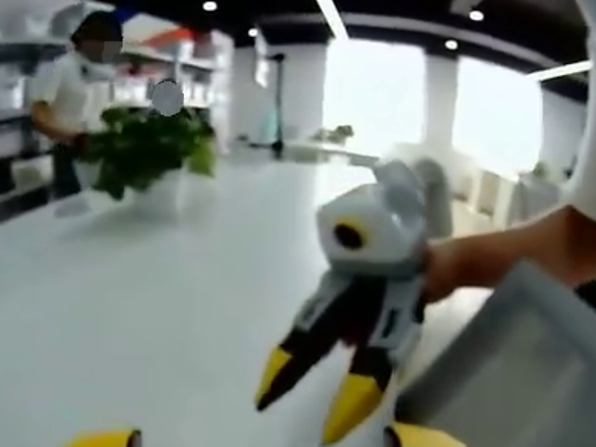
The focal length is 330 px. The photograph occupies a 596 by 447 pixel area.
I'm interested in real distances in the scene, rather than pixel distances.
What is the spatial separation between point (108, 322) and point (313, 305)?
0.982ft

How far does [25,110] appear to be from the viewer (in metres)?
1.507

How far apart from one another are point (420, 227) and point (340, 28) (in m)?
4.881

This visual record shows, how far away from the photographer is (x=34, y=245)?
0.603 metres

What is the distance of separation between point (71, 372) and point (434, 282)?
393 mm

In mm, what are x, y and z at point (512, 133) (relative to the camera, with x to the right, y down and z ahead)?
(3417, -1558, 4237)

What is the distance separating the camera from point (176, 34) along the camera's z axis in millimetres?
3470

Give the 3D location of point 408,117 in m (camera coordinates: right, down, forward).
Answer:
(1.751, -1.715, 4.762)

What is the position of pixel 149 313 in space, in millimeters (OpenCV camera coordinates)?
(-204, 120, 402)

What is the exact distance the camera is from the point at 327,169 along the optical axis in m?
1.784

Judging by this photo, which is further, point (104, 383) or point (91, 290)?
point (91, 290)

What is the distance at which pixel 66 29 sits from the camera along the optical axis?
1678 millimetres

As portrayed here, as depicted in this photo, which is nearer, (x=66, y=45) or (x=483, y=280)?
(x=483, y=280)

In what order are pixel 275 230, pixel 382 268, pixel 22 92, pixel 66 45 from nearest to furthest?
1. pixel 382 268
2. pixel 275 230
3. pixel 22 92
4. pixel 66 45

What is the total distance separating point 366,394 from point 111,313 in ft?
1.237

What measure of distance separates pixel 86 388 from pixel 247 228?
20.98 inches

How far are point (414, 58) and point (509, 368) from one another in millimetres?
5413

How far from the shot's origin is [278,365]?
8.29 inches

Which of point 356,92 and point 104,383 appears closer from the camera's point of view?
point 104,383

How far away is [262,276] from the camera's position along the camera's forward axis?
1.756 ft

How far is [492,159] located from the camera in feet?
14.671

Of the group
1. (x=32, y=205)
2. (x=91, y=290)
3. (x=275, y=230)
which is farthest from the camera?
(x=32, y=205)

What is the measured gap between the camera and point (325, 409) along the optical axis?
0.276 metres
